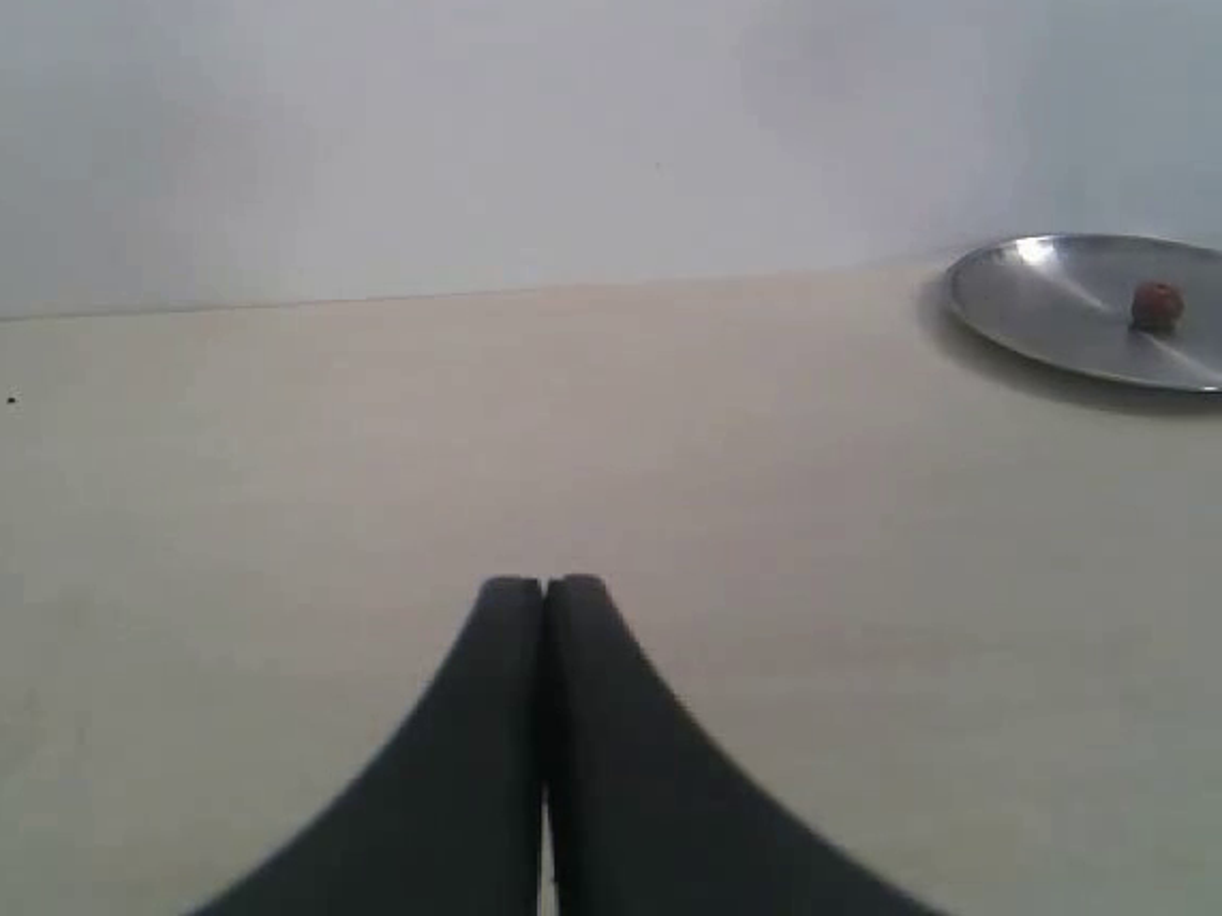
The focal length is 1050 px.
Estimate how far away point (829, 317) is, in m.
0.626
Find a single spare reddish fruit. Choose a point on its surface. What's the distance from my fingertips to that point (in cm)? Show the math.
Where the fingertips would meet: at (547, 656), depth ≈ 12.0 cm
Single spare reddish fruit: at (1156, 307), depth ≈ 57.0 cm
Forward = object depth - fingertip depth = 57.0 - 12.0 = 45.0 cm
Right of the fingertips ≈ 33.2 cm
Down from the fingertips ≈ -6.2 cm
Distance = sqrt(forward^2 + right^2 + down^2) = sqrt(45.0^2 + 33.2^2 + (-6.2)^2) = 56.3 cm
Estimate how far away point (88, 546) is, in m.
0.461
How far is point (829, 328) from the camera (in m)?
0.612
